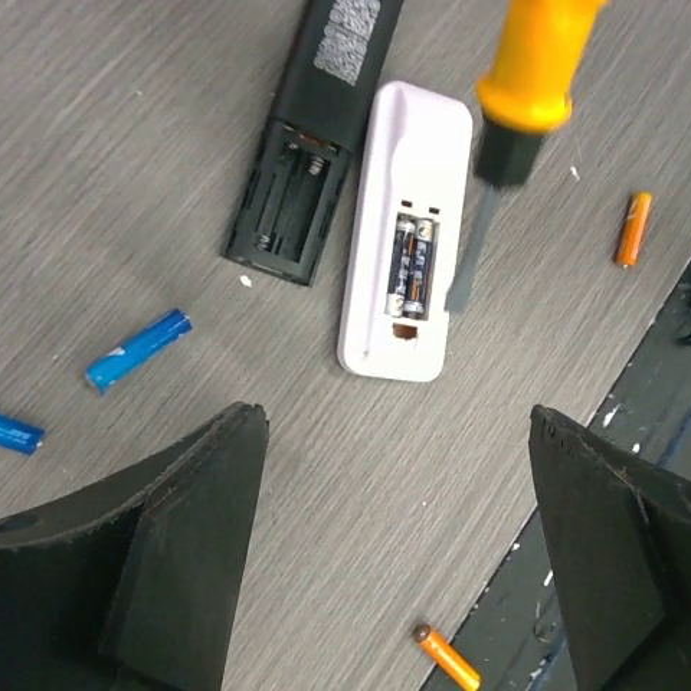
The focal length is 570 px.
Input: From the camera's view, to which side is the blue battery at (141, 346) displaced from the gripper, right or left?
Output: left
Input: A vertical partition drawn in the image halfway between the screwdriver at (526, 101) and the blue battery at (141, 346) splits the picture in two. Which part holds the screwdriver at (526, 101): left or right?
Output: right
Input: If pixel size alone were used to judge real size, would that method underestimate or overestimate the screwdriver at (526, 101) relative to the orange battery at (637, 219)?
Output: overestimate
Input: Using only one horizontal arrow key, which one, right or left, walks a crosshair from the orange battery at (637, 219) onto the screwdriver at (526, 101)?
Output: left
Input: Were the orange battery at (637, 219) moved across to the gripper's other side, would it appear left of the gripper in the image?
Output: yes
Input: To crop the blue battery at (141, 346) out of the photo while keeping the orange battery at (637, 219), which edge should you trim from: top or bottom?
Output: bottom
